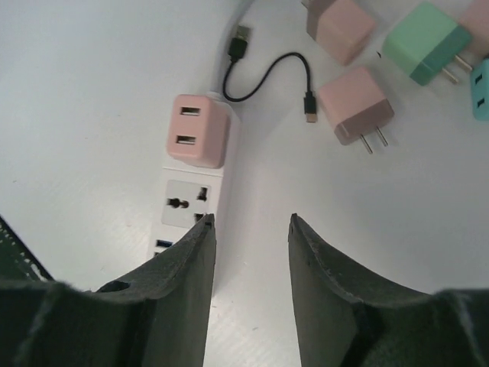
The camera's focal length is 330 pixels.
**Question:** Swiping on a touchscreen showing this image from the pink adapter at <357, 107> straight over to the white power strip at <195, 186>, would the swipe go left or right?
**Answer:** Left

**Question:** Would the left-right distance between the pink plug at <199, 124> and the pink adapter at <357, 107> start shrinking if the pink plug at <199, 124> rolled toward the right of the picture?
**Answer:** Yes

**Question:** With y measured downward from the top of the image, whose center has the lower y number, the white power strip at <195, 186> or the pink adapter at <357, 107>?
**Answer:** The pink adapter

**Question:** Do you disagree or agree: the gripper isn't to the right of the white power strip at <195, 186> in the wrist camera image.
**Answer:** Disagree

**Question:** Scanning the photo bottom row first and moving up, which gets encountered earlier, the white power strip at <195, 186> or the pink plug at <199, 124>?
**Answer:** The white power strip

